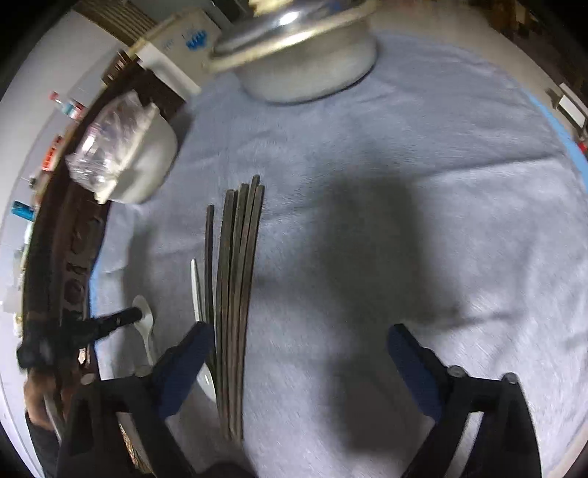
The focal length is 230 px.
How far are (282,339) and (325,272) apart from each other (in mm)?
62

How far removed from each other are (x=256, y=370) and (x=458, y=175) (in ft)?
0.75

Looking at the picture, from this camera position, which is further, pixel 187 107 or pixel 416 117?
pixel 187 107

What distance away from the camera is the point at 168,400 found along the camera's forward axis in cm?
6.1

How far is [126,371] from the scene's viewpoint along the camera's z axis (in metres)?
0.25

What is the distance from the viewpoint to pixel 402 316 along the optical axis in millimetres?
137

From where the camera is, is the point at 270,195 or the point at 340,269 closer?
the point at 340,269

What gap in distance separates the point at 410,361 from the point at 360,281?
0.08 m

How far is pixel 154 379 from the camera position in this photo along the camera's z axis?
0.200ft

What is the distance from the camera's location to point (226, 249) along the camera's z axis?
8.15 inches

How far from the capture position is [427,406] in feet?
0.20

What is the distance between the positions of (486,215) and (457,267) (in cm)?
4.9

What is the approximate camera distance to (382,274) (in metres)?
0.15

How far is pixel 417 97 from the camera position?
16.4cm

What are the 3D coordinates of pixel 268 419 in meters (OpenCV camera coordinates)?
(-0.025, 0.135, 0.155)

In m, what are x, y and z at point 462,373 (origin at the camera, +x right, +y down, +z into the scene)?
(0.063, 0.044, 0.061)

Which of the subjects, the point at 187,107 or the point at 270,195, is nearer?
the point at 270,195
